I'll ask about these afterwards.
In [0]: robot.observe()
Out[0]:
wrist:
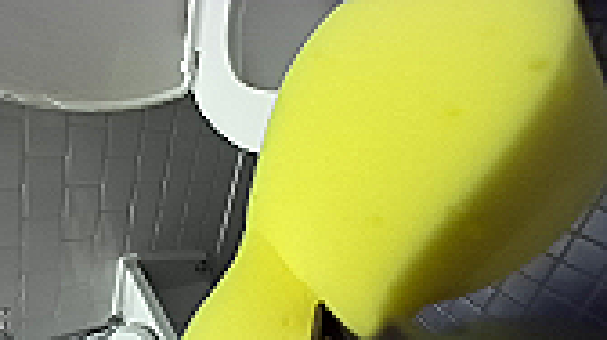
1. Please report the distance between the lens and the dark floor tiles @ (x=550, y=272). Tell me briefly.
Estimated at 52.4 centimeters.
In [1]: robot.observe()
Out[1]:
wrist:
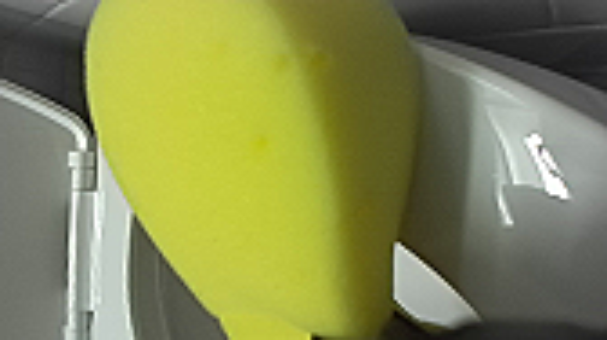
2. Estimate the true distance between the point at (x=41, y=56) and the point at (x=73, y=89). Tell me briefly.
approx 6.1 centimeters
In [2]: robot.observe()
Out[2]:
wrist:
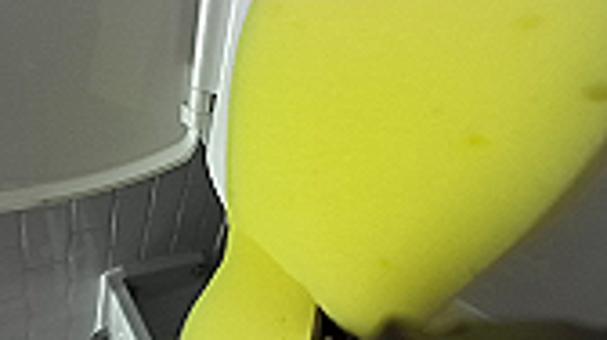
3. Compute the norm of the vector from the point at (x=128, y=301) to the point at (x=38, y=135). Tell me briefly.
approx 61.1 centimeters
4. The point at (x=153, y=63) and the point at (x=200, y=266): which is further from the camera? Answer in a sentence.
The point at (x=200, y=266) lies farther out.
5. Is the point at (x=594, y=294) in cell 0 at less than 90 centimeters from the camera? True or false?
true
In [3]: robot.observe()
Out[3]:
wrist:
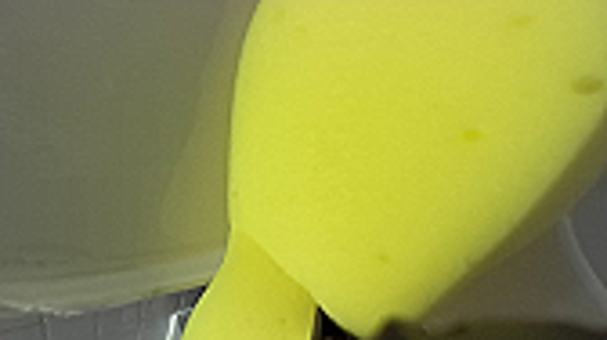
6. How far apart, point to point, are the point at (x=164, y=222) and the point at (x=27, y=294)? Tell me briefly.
Looks like 7.0 centimeters.
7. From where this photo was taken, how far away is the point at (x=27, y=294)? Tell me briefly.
Estimated at 15.2 centimeters.
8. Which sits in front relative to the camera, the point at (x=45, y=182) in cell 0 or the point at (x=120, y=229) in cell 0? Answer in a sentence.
It looks like the point at (x=45, y=182) in cell 0 is nearer.
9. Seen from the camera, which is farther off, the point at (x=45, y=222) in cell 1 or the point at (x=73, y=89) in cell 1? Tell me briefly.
The point at (x=73, y=89) in cell 1, I'd say.
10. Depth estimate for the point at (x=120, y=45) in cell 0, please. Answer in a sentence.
The camera is 48.9 centimeters from the point at (x=120, y=45) in cell 0.
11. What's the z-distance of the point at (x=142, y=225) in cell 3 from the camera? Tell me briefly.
Estimated at 17.3 centimeters.
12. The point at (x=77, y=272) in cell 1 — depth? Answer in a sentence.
The depth is 32.9 centimeters.
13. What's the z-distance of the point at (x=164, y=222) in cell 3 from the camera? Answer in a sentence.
It's 17.7 centimeters away.
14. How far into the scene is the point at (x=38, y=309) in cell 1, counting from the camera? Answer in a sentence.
I'd say 32.3 centimeters.
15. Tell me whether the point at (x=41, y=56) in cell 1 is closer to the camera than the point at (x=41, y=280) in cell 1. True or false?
false
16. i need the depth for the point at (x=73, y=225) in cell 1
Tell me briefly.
About 33.0 centimeters from the camera.
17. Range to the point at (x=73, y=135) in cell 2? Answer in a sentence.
The point at (x=73, y=135) in cell 2 sits about 27.7 centimeters away.
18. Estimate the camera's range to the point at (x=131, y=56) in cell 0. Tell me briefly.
49.7 centimeters from the camera.
